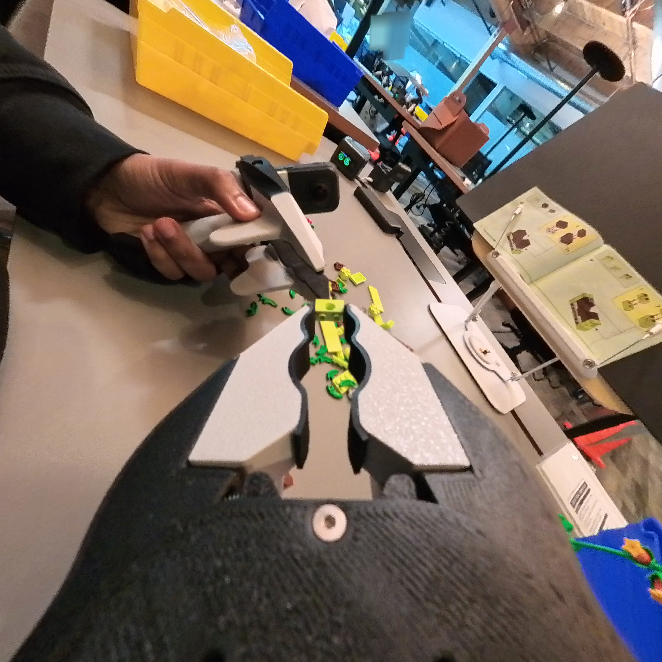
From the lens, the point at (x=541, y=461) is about 0.43 metres away.
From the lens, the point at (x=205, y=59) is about 0.38 metres away.
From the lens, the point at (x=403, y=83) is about 2.37 metres away.
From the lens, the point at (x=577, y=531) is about 0.37 metres away.
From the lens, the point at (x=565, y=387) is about 3.26 metres away.
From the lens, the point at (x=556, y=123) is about 4.45 metres away.
